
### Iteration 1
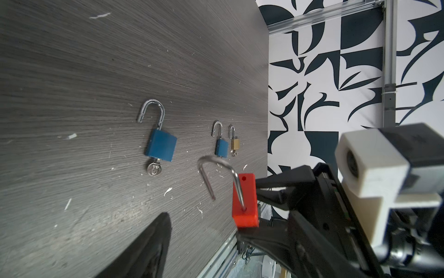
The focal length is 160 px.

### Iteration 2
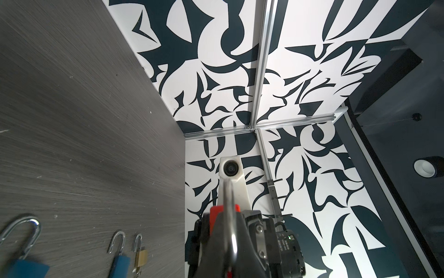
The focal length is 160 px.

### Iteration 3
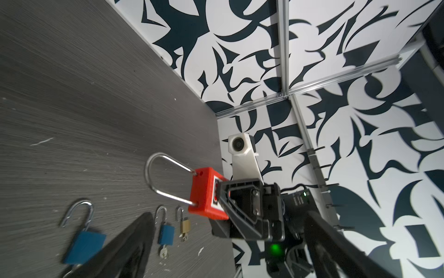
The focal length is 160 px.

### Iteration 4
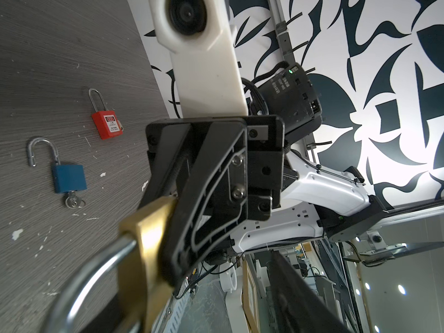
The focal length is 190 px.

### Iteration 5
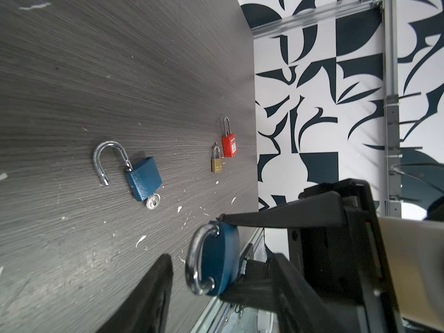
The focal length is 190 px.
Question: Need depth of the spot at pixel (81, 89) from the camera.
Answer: 15.8cm

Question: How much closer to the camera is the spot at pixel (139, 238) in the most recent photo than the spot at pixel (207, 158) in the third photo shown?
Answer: 46.5cm

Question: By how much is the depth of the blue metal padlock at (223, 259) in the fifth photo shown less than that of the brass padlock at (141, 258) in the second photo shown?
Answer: 24.9cm

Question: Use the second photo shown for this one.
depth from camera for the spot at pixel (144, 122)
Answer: 46.4cm

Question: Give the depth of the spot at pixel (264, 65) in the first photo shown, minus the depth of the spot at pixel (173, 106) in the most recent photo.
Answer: 41.5cm

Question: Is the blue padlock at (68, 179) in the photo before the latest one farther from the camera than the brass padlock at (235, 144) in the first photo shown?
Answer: no

